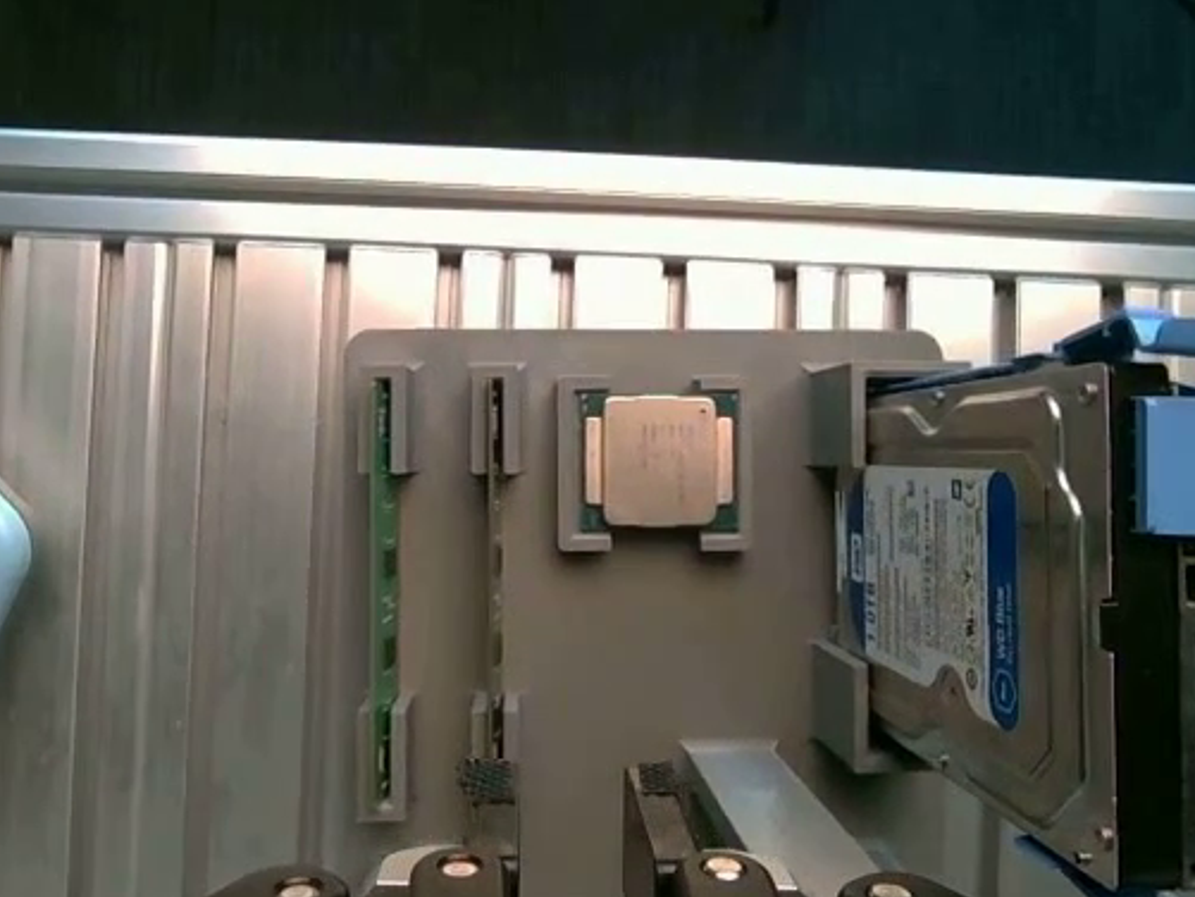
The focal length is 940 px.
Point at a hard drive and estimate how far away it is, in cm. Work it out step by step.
Position in the image: (1036, 631)
Endpoints: (1028, 366), (1032, 833)
Span in the image = sqrt((1032 - 1028)^2 + (833 - 366)^2) = 467 px
Real span ≈ 10.2 cm
Distance from the camera = focal length * real span / span in the image = 940 * 10.2 / 467 = 20.5 cm
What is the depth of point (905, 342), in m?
0.329
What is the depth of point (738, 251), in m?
0.336
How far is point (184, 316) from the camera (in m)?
0.331
